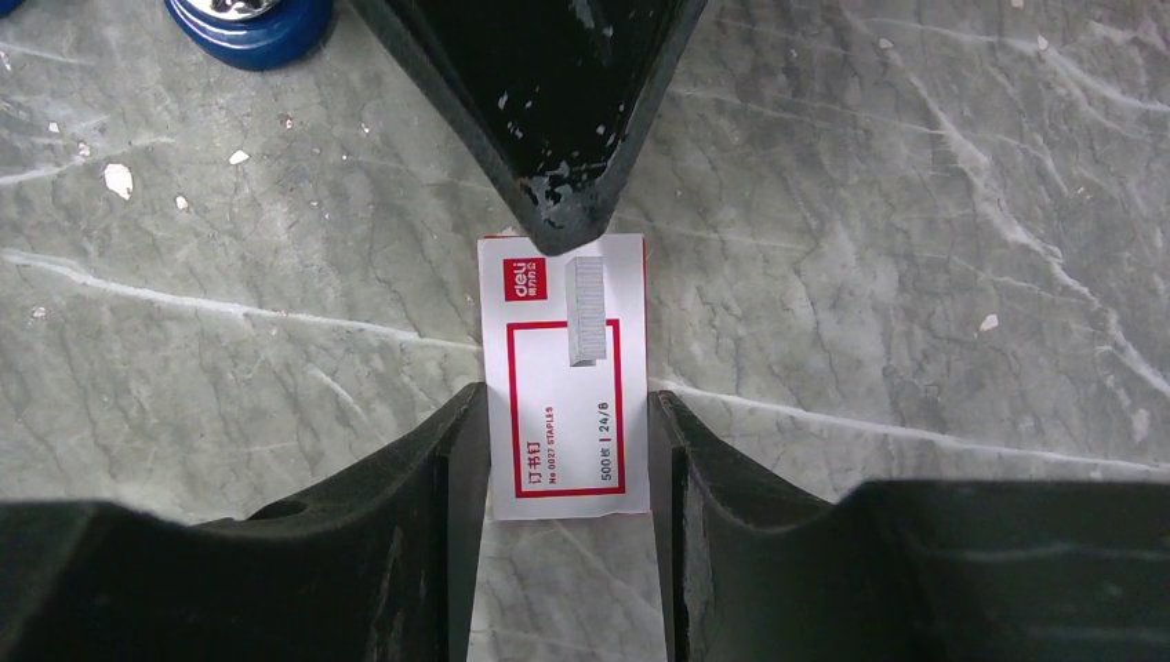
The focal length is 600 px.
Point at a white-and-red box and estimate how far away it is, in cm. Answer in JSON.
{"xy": [566, 413], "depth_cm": 14.3}
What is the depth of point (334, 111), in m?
0.15
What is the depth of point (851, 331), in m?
0.16
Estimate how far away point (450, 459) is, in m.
0.11
